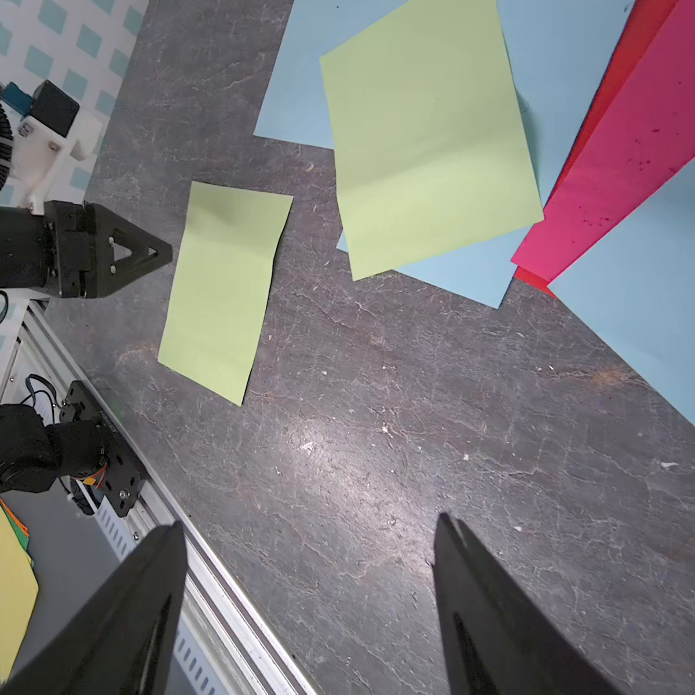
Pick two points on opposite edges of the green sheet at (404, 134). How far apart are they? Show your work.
Real size ≈ 15.2 cm
Endpoints: (335, 150), (519, 108)
Apparent size = √((519 - 335)² + (150 - 108)²) = 189 px
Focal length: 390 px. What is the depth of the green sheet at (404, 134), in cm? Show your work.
Distance = focal length × real size / apparent size = 390 × 15.2 / 189 = 31.4 cm
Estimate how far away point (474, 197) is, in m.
0.300
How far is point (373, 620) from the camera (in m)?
0.320
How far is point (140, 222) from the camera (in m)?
0.528
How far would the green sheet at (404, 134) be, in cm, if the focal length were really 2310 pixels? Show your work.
Distance = focal length × real size / apparent size = 2310 × 15.2 / 189 = 185.8 cm
